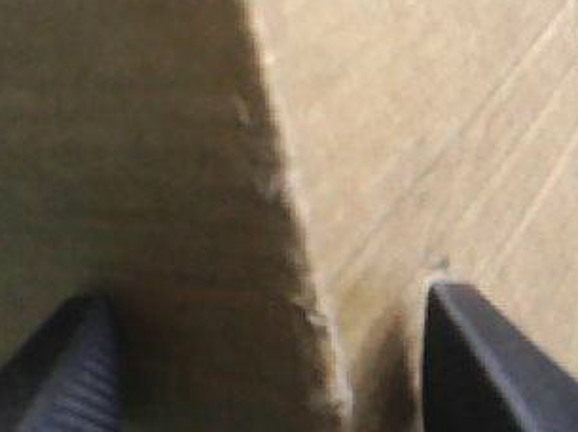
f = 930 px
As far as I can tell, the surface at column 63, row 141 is 11.0 cm from the camera.
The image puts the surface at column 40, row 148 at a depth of 11.3 cm.
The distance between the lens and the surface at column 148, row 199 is 10.8 cm.
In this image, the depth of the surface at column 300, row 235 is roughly 10.2 cm.
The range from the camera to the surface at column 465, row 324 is 10.5 cm.
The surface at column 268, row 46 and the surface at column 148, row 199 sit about 2.5 cm from each other.
